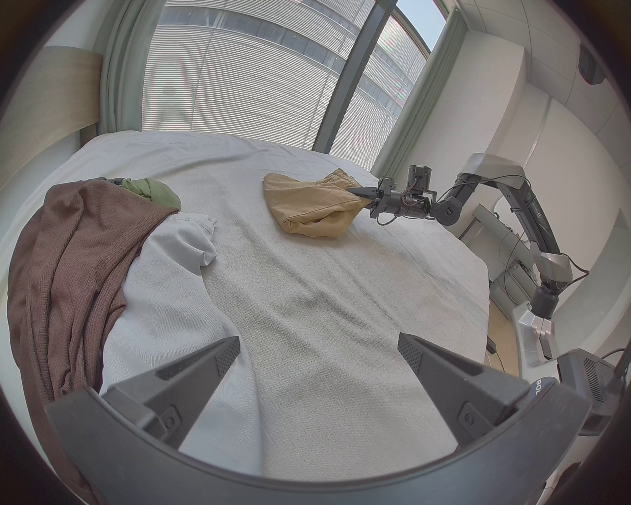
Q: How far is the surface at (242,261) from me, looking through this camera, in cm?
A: 22.8 cm.
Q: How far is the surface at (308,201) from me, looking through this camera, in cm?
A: 34.6 cm.
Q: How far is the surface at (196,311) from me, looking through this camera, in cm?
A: 12.9 cm.
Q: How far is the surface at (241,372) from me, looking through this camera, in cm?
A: 12.4 cm.
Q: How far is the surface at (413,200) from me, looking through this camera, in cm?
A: 36.3 cm.
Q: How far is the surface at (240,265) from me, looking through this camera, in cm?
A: 22.1 cm.
